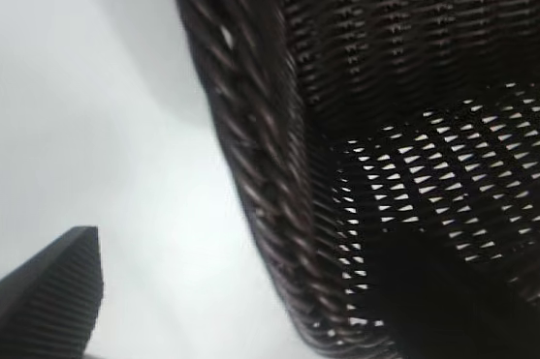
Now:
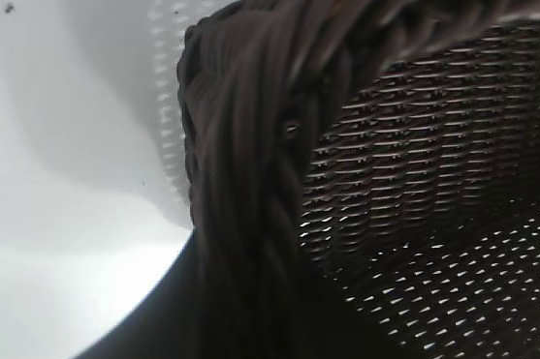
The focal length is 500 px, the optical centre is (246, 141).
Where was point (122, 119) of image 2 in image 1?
out of view
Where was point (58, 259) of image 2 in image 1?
[137, 103]
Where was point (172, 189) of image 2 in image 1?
hidden
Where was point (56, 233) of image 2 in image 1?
[139, 75]
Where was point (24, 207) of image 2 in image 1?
[113, 39]
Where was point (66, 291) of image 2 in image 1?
[140, 139]
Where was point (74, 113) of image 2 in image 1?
out of view
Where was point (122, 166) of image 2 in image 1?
hidden
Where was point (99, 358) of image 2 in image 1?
on the gripper
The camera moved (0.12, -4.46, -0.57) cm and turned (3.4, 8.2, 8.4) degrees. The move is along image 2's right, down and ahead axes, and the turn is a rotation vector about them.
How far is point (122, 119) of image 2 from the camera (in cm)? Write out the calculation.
Match in image 1: out of view, so can't triangulate
Estimated depth: about 19.8 cm
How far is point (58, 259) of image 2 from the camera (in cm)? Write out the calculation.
Match in image 1: (137, 103)
Lens distortion: small
With the camera's turn undone = (137, 103) rotated by (-3.4, -8.2, -8.4) degrees = (57, 154)
Disparity in y = 154 - 259 = -105 px
Pixels from centre = 154 - 141 = 13 px
Depth = (focal length * move down - pixels from centre * move ahead) / disparity = (500 * (-4.46) - 13 * (-0.57)) / (-105) = (-2230 - (-7.41)) / (-105) = -2222.59 / (-105) = 21.2 cm
